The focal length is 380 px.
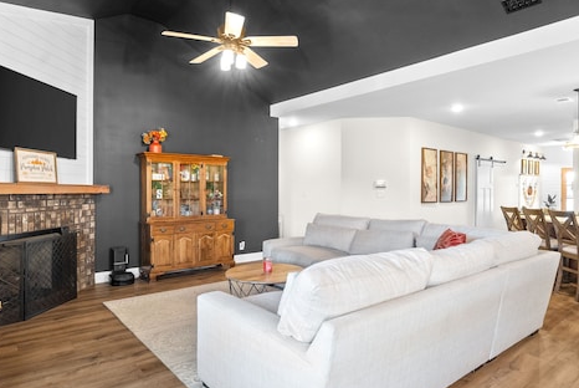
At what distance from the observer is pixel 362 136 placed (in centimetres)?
731

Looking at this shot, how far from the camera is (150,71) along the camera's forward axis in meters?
5.47

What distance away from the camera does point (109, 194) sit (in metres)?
5.10

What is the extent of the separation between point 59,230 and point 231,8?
3.21m

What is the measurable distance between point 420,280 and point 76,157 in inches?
174

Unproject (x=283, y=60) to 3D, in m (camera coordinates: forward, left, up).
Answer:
(5.57, 0.09, 1.96)

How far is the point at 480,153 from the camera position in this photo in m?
8.84

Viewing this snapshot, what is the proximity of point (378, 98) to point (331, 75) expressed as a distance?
0.77 meters

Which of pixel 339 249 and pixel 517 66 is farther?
pixel 339 249

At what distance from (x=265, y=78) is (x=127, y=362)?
15.3 ft

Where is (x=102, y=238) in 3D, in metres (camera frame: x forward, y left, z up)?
(5.05, 2.51, -0.59)

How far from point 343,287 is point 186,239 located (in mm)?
4104

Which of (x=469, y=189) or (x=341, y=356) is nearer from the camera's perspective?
(x=341, y=356)

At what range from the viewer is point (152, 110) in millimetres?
5489

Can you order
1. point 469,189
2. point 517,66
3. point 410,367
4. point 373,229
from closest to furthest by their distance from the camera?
point 410,367
point 517,66
point 373,229
point 469,189

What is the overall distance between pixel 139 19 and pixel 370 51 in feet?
10.7

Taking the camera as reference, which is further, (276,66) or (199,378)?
(276,66)

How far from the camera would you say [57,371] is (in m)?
2.61

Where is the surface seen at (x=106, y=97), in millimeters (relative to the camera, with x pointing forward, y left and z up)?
(5055, 2468, 1297)

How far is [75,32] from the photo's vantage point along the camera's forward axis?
469 cm

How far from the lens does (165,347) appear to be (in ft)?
9.78

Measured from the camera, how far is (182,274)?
18.0 ft

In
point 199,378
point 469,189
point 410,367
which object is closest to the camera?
point 410,367
